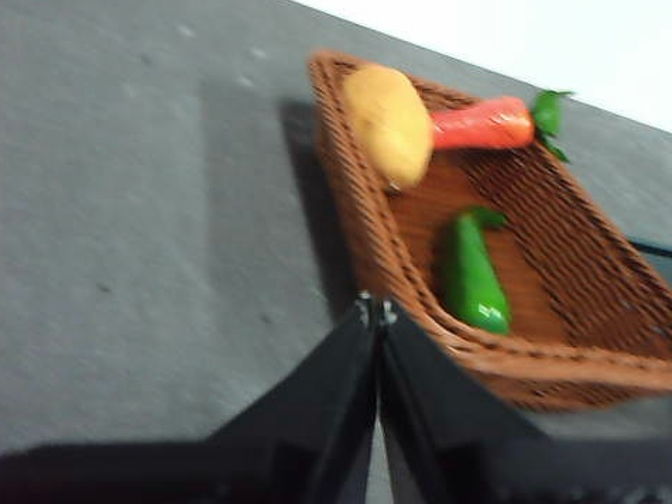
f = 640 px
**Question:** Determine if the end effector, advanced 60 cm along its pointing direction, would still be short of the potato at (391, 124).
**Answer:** no

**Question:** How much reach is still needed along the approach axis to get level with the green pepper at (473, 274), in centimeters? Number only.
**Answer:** 18.2

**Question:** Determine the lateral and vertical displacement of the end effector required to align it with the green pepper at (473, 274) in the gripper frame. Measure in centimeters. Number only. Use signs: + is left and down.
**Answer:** [-5.0, 8.7]

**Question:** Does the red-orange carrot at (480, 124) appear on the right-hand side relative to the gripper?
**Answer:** yes

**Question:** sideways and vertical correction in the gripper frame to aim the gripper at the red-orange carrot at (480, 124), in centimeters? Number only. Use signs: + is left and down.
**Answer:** [-7.7, 5.0]

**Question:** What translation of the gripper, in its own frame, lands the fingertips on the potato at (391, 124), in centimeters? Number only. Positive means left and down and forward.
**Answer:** [-0.9, 2.9, 26.8]

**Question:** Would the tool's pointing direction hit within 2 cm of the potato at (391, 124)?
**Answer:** no

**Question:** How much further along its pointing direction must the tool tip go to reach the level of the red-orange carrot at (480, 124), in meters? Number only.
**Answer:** 0.347

